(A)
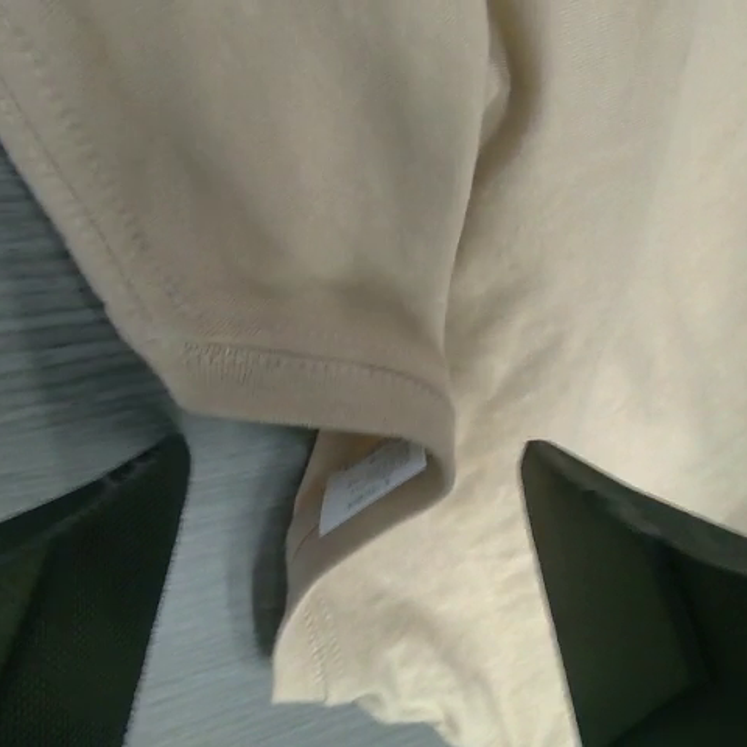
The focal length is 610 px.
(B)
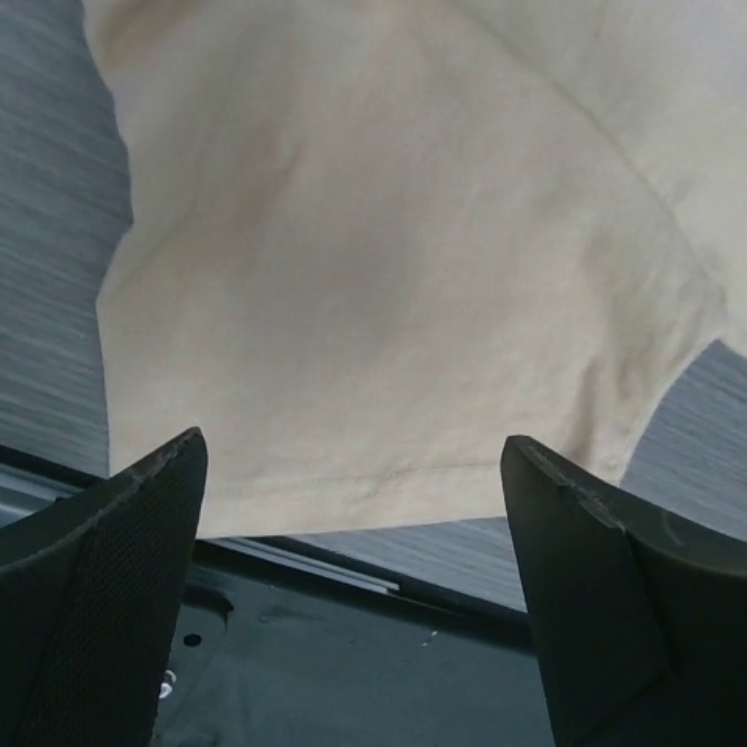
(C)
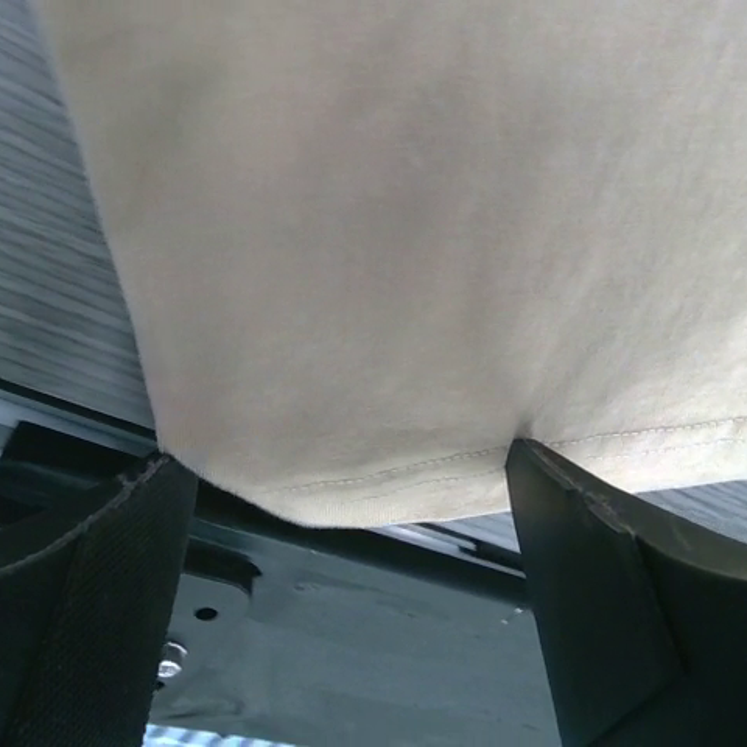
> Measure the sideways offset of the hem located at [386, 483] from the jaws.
7 mm right.
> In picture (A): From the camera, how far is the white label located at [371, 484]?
156 mm.
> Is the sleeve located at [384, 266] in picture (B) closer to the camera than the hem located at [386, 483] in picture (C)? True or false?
False.
